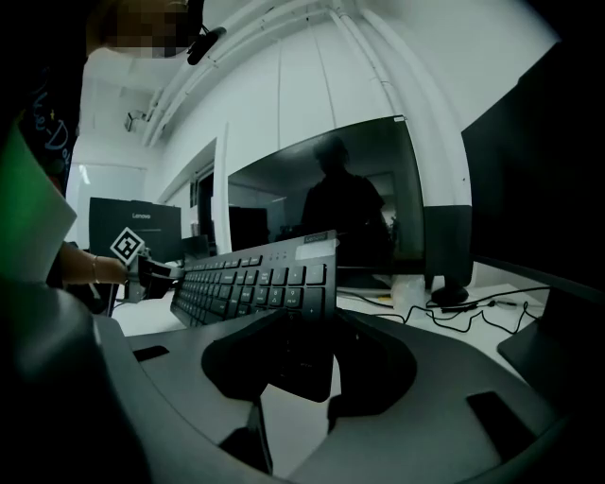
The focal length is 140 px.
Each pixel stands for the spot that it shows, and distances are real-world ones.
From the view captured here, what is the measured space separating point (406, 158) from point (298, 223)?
0.980ft

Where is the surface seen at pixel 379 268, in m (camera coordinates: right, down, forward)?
(0.156, 0.063, 0.293)

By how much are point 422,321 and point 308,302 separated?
11.90 inches

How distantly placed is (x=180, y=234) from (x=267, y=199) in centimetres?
72.8

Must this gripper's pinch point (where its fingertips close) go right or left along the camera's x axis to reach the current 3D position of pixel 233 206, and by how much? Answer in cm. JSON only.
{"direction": "left", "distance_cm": 27.9}

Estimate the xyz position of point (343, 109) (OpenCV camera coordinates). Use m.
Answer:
(0.164, -0.604, 0.515)

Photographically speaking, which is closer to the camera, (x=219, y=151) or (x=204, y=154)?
(x=219, y=151)

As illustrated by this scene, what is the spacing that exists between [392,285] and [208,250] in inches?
38.60

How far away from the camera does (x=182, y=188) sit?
1468 millimetres

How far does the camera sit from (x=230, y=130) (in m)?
0.822

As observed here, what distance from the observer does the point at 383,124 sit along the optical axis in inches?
10.01

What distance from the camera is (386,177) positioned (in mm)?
270

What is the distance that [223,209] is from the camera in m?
0.859

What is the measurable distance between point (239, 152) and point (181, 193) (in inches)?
57.12

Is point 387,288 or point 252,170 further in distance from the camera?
point 252,170

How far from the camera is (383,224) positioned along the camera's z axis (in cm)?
28.3

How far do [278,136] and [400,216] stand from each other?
730mm

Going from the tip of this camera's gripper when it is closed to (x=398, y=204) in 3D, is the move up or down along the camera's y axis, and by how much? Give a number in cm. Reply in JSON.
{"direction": "up", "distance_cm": 12.7}

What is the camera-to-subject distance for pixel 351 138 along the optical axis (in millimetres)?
292

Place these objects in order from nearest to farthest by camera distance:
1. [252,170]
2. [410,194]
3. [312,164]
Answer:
[410,194]
[312,164]
[252,170]

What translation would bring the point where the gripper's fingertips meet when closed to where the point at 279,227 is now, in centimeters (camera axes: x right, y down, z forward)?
(-7.6, -9.0, 30.3)

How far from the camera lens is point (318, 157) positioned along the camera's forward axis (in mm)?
336

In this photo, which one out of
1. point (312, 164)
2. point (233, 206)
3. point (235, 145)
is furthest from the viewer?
point (235, 145)

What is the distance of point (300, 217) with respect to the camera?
0.376 meters

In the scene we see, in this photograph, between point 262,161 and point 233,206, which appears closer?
point 262,161

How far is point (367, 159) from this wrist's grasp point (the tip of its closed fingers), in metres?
0.325

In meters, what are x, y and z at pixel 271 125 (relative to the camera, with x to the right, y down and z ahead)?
(-0.206, -0.652, 0.674)
